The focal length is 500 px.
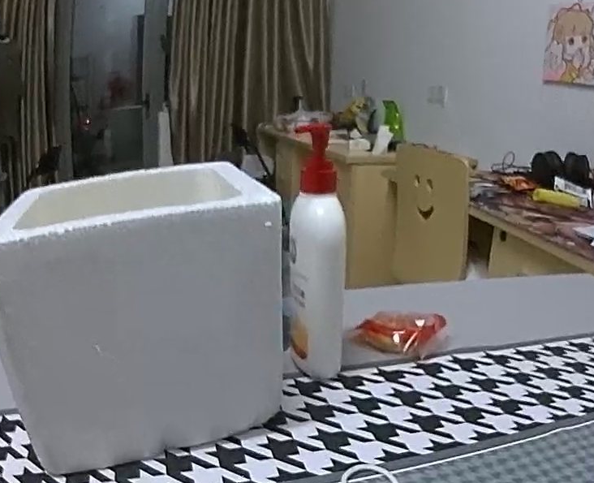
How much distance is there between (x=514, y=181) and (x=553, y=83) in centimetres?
50.3

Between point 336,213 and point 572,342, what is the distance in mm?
289

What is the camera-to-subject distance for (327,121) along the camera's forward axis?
3014 millimetres

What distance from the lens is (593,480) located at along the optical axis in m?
0.259

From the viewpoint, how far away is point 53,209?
1.221 feet

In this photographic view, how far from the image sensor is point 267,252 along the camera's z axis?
28.6 cm

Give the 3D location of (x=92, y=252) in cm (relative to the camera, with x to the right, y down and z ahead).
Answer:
(-10.9, 0.2, 25.1)

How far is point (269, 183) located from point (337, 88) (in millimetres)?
978

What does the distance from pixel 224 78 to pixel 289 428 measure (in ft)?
11.794

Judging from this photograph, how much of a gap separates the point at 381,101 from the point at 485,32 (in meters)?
1.032

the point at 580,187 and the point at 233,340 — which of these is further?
the point at 580,187

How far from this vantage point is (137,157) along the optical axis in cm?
378.7

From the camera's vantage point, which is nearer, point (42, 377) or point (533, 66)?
point (42, 377)

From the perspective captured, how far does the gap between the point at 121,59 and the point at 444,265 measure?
328.0 cm

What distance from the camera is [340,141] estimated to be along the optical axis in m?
2.385

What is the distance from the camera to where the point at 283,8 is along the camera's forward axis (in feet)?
11.739

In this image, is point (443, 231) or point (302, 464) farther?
point (443, 231)

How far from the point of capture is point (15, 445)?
30.8 centimetres

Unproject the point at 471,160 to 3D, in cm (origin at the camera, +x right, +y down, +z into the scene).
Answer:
(72.2, -36.5, 202.0)

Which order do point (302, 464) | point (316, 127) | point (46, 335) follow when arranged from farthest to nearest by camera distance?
point (316, 127) > point (302, 464) > point (46, 335)

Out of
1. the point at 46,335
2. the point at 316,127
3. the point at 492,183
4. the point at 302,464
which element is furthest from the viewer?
the point at 492,183

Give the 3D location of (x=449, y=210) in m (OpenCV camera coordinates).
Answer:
(0.360, -0.081, 1.164)

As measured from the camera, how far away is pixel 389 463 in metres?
0.292
